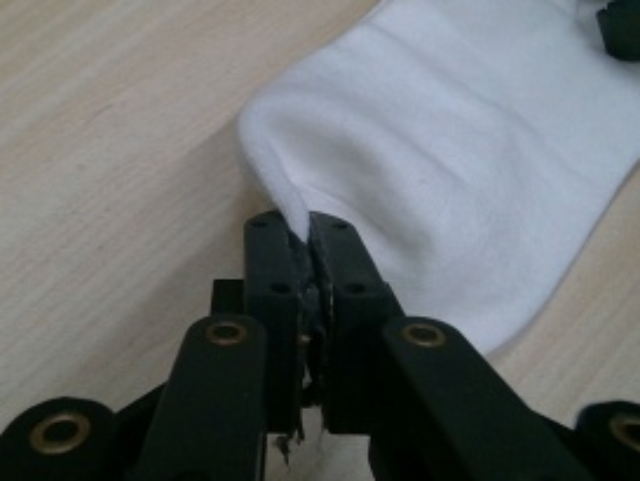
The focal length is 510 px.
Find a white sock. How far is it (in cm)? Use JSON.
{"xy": [458, 130], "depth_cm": 12.3}
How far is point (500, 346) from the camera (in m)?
0.107
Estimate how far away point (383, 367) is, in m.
0.070
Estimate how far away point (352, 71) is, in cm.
12.5
